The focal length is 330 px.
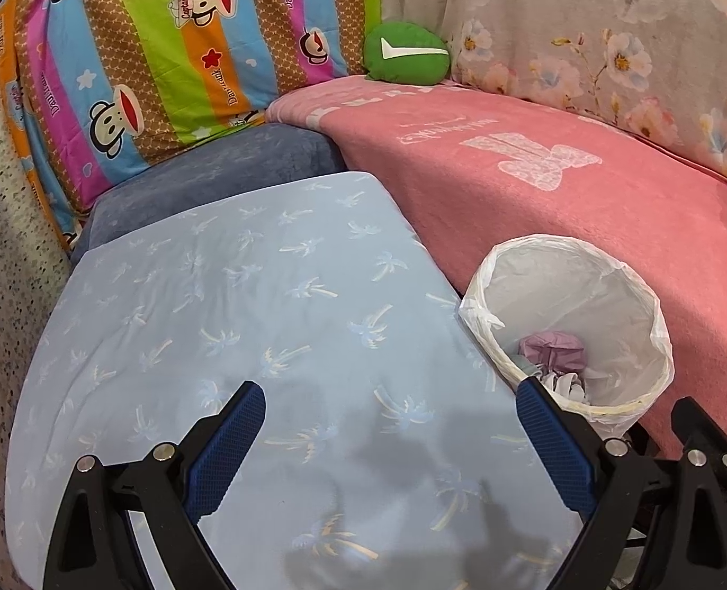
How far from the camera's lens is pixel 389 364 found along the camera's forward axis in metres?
0.282

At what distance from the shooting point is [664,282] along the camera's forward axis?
0.878ft

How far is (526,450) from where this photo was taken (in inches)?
8.22

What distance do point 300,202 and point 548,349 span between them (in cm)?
45.2

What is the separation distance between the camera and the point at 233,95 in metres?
0.878

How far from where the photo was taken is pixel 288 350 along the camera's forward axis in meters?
0.303

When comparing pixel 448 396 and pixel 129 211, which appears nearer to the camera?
pixel 448 396

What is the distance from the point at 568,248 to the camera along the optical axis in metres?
0.357

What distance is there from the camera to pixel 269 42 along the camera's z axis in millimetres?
809

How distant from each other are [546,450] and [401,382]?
191 mm

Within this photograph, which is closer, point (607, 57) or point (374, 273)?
point (374, 273)

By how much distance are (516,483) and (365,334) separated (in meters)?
0.190

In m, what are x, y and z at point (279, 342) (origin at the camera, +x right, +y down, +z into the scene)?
(-0.082, 0.047, 0.310)

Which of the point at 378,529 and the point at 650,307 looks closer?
the point at 378,529

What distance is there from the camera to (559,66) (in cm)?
68.9

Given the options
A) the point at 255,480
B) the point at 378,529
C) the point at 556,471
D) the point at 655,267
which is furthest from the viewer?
the point at 655,267

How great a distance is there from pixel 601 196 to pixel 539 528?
0.468 m

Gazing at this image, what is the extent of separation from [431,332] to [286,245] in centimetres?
23.3

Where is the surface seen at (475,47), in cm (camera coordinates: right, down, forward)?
(38.5, -90.2, 87.5)

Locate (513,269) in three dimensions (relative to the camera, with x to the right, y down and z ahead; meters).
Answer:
(0.191, -0.032, 0.384)

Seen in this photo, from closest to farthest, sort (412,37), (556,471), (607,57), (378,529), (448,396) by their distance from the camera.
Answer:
(556,471) → (378,529) → (448,396) → (607,57) → (412,37)

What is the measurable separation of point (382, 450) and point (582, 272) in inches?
13.44

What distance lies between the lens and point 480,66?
0.928m
